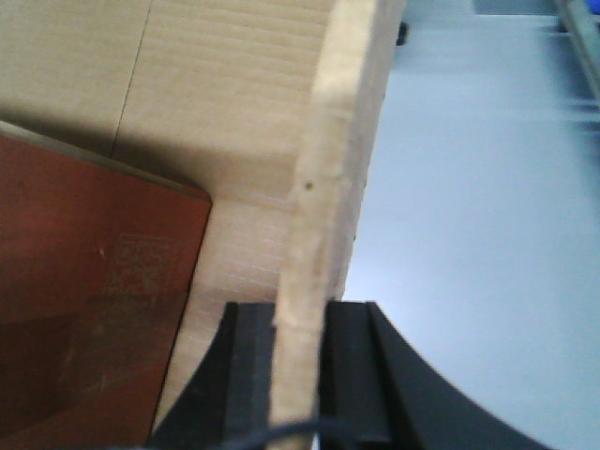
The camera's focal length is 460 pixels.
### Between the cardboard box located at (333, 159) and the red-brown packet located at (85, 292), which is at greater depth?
the red-brown packet

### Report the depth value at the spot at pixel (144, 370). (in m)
0.238 m

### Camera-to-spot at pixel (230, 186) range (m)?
0.259 m

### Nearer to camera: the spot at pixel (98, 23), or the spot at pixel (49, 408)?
the spot at pixel (49, 408)

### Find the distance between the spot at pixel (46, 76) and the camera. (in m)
0.286 m

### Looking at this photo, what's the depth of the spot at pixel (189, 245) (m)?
0.246 m

